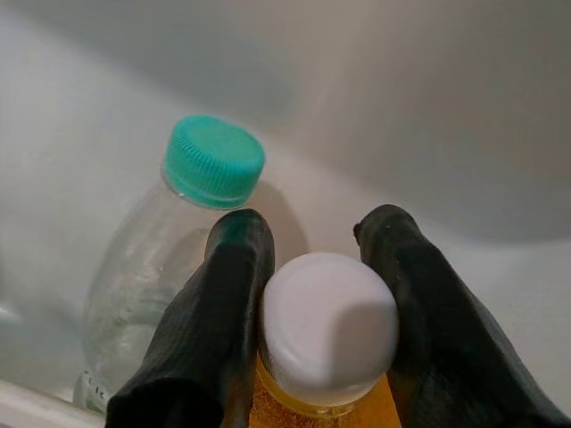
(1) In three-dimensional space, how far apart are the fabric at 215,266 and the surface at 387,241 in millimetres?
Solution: No fabric in view
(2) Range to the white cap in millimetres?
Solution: 67
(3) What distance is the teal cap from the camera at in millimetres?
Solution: 101
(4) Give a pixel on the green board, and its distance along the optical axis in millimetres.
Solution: Not in this picture
